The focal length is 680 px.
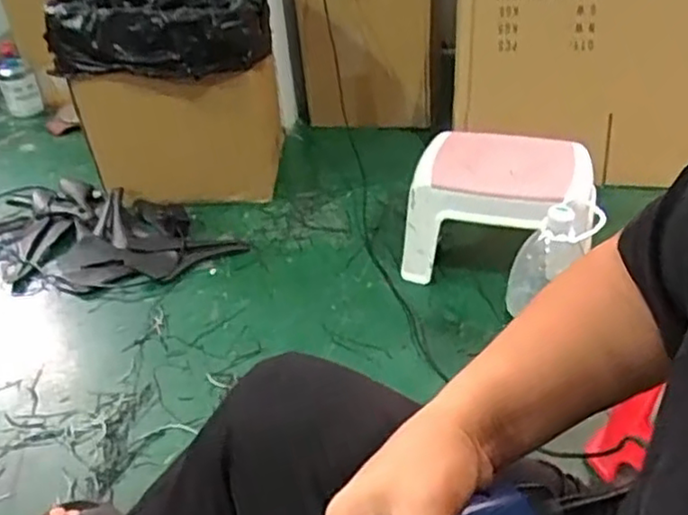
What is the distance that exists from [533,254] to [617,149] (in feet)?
2.21

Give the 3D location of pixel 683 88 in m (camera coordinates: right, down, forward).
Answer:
(0.695, -0.346, 1.388)

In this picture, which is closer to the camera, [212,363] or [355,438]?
[355,438]

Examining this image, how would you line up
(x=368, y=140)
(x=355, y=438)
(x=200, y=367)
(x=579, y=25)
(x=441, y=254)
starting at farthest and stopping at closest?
(x=368, y=140), (x=579, y=25), (x=441, y=254), (x=200, y=367), (x=355, y=438)

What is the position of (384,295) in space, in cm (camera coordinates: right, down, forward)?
(7.1, 6.8, 120.0)

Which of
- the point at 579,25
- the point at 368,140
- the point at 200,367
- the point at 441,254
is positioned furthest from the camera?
the point at 368,140

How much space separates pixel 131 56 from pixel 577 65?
86.6 centimetres

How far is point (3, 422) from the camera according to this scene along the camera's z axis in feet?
3.32

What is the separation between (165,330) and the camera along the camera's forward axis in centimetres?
115.2

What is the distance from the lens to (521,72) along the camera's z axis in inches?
54.41

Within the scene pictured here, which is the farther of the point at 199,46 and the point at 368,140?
the point at 368,140

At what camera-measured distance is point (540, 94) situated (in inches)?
53.87

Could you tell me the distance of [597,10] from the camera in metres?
1.34

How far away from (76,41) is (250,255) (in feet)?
1.60

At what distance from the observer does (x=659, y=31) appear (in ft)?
4.46

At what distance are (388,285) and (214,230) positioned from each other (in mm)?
393

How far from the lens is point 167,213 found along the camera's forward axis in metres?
1.40

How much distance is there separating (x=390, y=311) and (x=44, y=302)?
62.9cm

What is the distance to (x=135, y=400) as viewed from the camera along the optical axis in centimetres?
104.1

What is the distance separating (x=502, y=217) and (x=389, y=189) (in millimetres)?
379

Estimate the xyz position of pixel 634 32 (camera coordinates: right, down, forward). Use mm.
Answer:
(582, -450, 1356)

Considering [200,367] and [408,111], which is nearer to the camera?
[200,367]

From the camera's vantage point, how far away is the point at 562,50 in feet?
4.48
